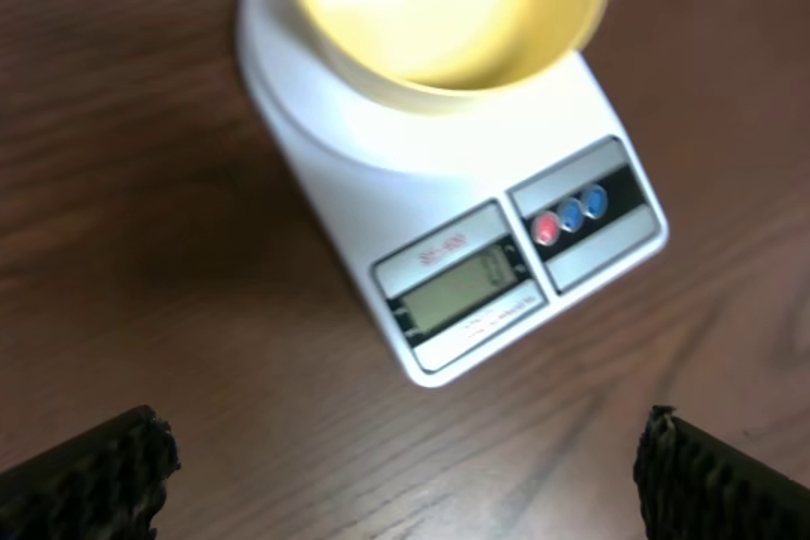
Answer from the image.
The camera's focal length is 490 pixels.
The distance separating the blue MODE button @ (596, 195) from the fingertips is eighteen centimetres.
The distance separating the pale yellow bowl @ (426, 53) from the fingertips is seventeen centimetres.
The distance separating the white scale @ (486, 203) from the fingertips is fifteen centimetres.
